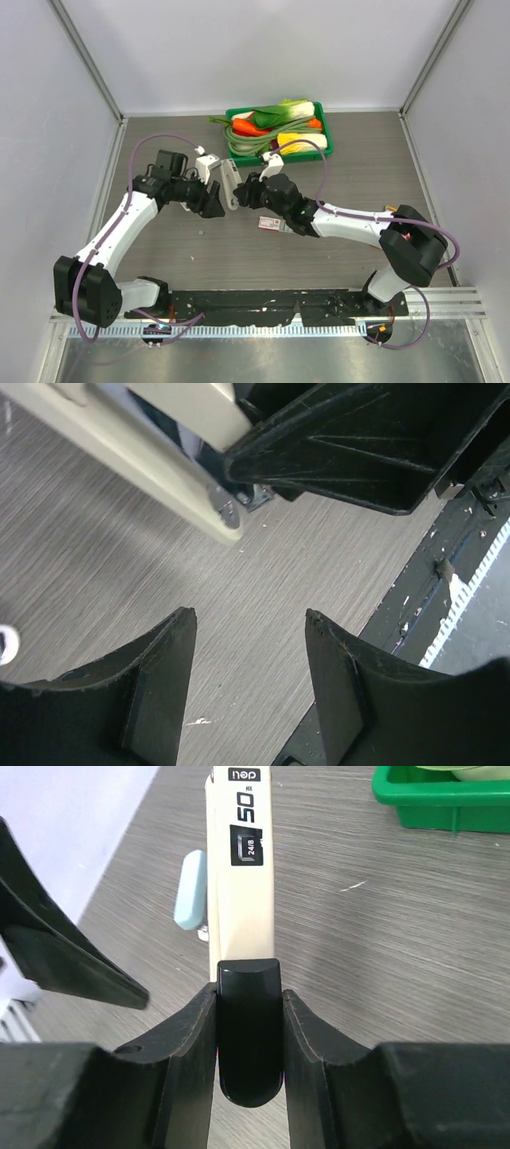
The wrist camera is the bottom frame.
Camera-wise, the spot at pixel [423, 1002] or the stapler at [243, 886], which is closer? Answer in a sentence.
In this photo, of the spot at pixel [423, 1002] and the stapler at [243, 886], the one closer to the camera is the stapler at [243, 886].
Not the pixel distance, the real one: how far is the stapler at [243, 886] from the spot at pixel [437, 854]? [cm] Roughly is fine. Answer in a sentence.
A string stretched from the stapler at [243, 886] to the spot at pixel [437, 854] would measure 22cm.
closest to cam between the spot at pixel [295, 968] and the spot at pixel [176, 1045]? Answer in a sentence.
For the spot at pixel [295, 968] versus the spot at pixel [176, 1045], closer to the camera is the spot at pixel [176, 1045].
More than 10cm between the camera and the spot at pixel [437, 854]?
Yes.
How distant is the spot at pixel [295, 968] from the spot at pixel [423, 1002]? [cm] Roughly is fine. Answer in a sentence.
The real-world distance between the spot at pixel [423, 1002] and the spot at pixel [295, 968] is approximately 11cm.
